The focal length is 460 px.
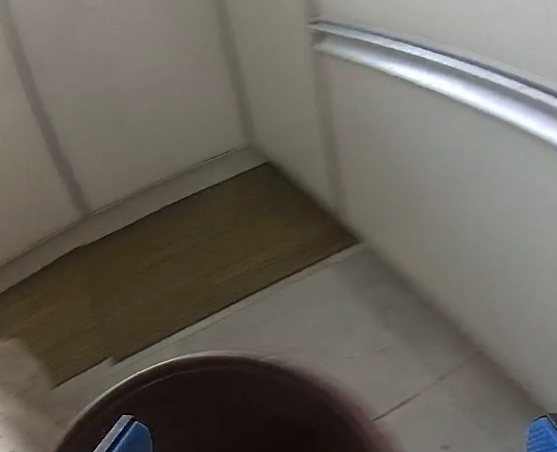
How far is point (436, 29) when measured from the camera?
1.185 ft

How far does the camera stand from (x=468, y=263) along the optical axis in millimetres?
457

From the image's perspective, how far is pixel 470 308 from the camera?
0.485 m

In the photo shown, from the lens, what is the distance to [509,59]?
0.975ft

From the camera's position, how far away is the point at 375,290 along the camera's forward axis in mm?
723

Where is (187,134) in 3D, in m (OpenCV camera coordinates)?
(-0.199, -0.201, 0.983)

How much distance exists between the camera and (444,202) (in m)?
0.457

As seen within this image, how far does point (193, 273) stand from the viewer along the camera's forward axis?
0.858m

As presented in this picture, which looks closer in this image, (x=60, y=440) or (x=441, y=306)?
(x=60, y=440)

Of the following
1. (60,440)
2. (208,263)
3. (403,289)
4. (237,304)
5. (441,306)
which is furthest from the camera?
(208,263)

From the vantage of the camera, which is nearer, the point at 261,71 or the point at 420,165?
the point at 420,165

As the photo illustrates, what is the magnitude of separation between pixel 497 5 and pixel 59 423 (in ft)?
2.152

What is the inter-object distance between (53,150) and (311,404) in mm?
802

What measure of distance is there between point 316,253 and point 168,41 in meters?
0.515

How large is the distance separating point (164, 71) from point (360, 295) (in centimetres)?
58.8

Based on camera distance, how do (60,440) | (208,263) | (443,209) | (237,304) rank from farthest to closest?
(208,263) > (237,304) > (443,209) > (60,440)

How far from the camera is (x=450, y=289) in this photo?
0.513m

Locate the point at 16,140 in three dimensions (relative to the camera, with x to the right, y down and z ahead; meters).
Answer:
(-0.527, -0.186, 0.815)

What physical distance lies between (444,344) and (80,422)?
493 millimetres

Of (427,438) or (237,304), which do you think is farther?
(237,304)

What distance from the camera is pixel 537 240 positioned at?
341 millimetres

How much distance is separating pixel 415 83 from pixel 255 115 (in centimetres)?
59.4

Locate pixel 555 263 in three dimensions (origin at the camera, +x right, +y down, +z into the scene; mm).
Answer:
(224, 25, 329)
